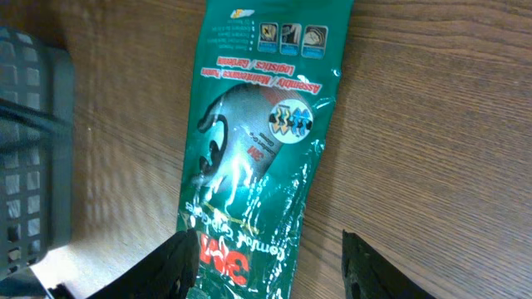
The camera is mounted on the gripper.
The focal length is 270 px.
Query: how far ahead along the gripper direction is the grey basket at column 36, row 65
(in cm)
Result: 28.9 cm
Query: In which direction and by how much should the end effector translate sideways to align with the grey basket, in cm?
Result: left 29.9 cm
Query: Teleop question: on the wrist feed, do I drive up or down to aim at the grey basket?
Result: up
